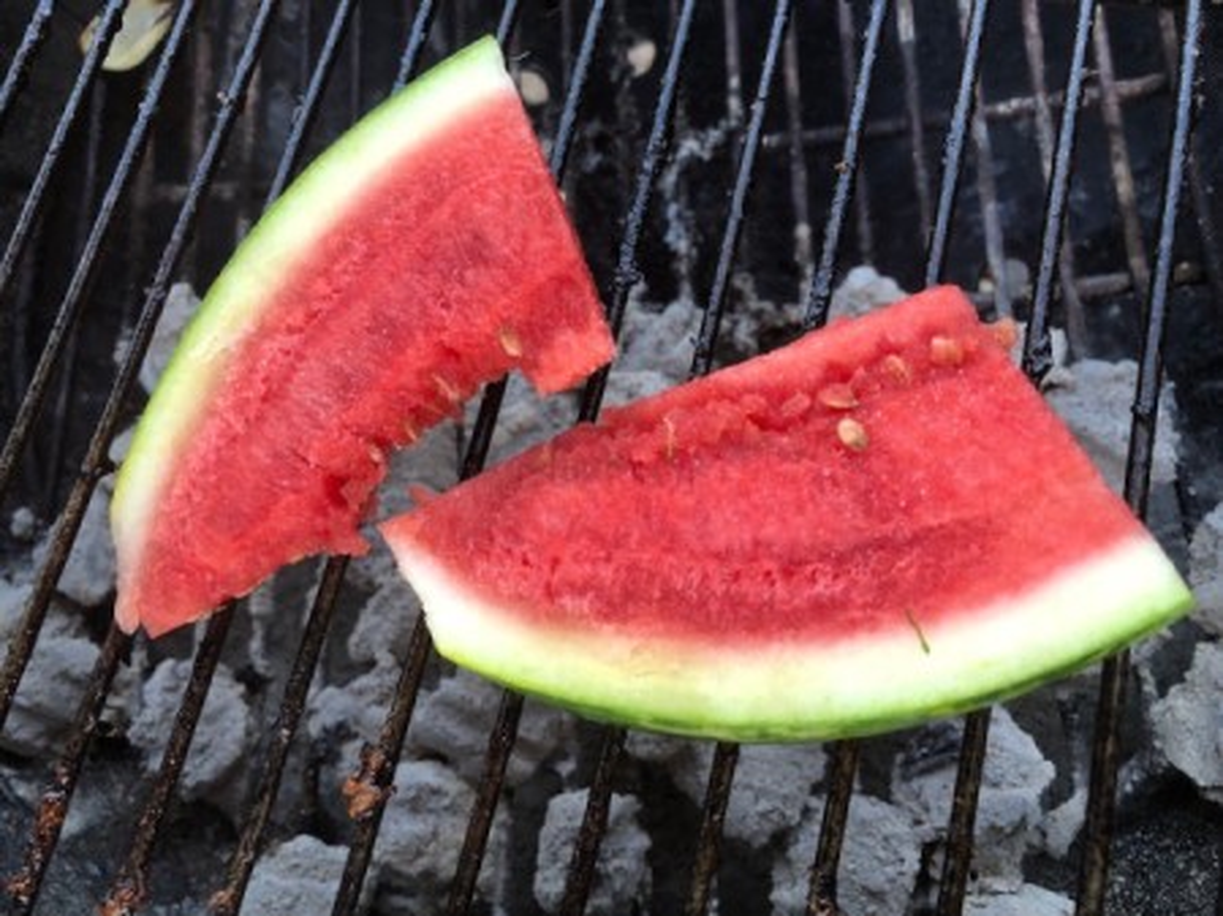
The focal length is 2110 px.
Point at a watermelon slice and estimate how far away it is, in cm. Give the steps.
Location: (797, 544)
Endpoints: (411, 583), (1129, 512)
Size in pixels = √((1129 − 411)² + (583 − 512)²) = 722 px
Actual size ≈ 17.0 cm
Depth = focal length × actual size ÷ size in pixels = 2110 × 17.0 ÷ 722 = 49.7 cm
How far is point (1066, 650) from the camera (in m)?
0.471
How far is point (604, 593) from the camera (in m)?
0.500
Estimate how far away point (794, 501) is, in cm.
50.1
